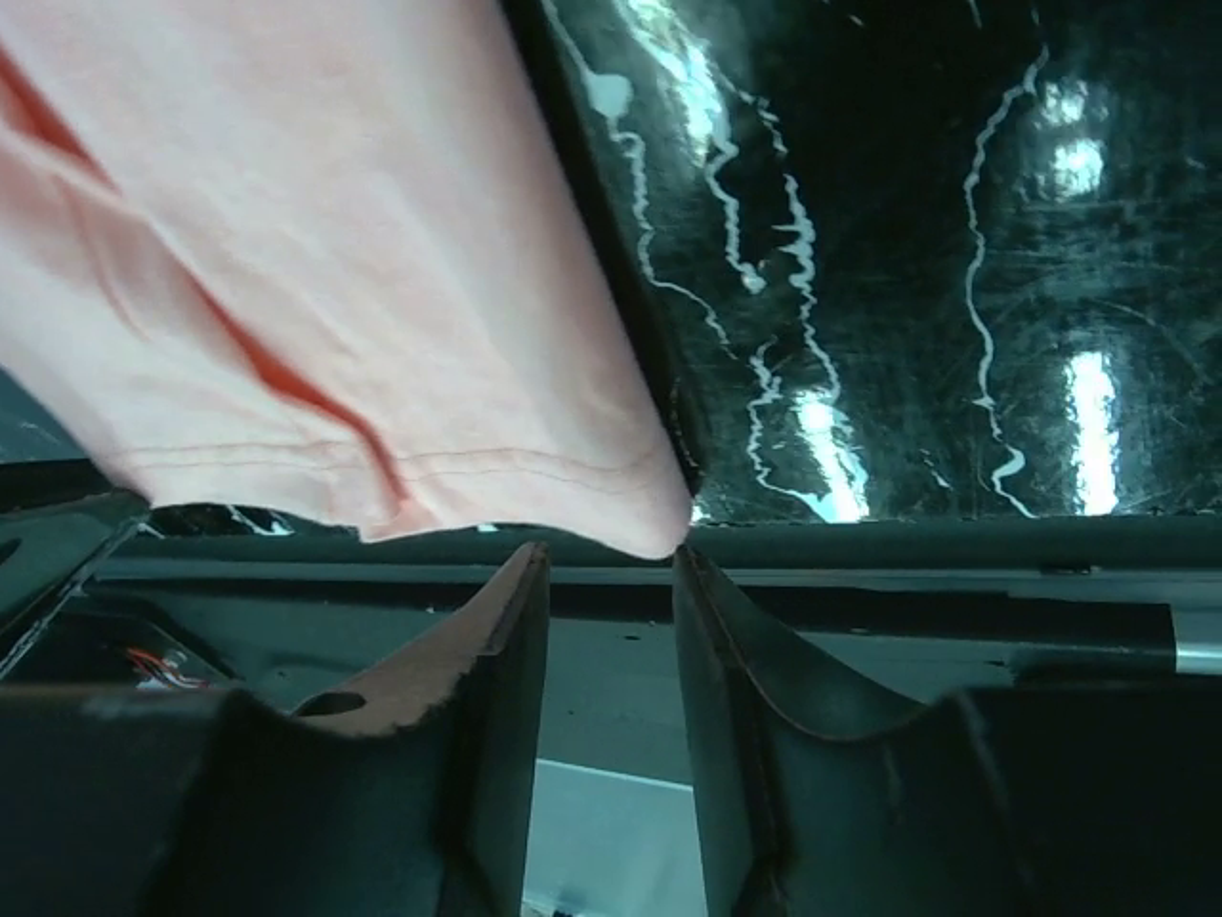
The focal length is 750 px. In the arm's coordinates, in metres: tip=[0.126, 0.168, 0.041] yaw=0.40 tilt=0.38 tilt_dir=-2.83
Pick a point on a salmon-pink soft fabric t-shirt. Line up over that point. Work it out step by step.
Salmon-pink soft fabric t-shirt: pixel (302, 287)
Spot straight below the gripper: (651, 477)
Error right in the image ≈ -0.084 m
Error up in the image ≈ 0.027 m
Image right, in the arm's axes = (cos(yaw), sin(yaw)) = (cos(0.40), sin(0.40)) = (0.921, 0.389)
Image up, in the arm's axes = (-sin(yaw), cos(yaw)) = (-0.389, 0.921)
Move = error right × image right + error up × image up = -0.084 × (0.921, 0.389) + 0.027 × (-0.389, 0.921) = (-0.088, -0.008) m
Target = tip + move = (0.126, 0.168) + (-0.088, -0.008) = (0.038, 0.160) m
Length of the move = √((-0.088)² + (-0.008)²) = 0.088 m
Lined up to begin with (within 0.02 m)? 0.088 ≥ 0.02, so no
